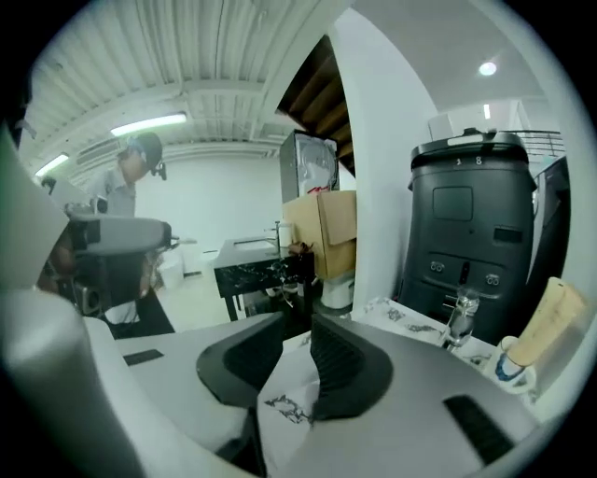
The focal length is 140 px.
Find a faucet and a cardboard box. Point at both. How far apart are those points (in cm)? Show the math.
Faucet: pixel (278, 224), depth ≈ 92.2 cm
Cardboard box: pixel (324, 219), depth ≈ 65.1 cm
Difference in the image plane ≈ 25.5 cm
Depth difference = 92.2 - 65.1 = 27.1 cm
Total distance = √(difference in the image plane² + depth difference²) = √(25.5² + 27.1²) = 37.2 cm
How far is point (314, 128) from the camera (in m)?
1.84
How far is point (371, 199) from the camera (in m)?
0.61
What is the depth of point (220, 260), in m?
0.64
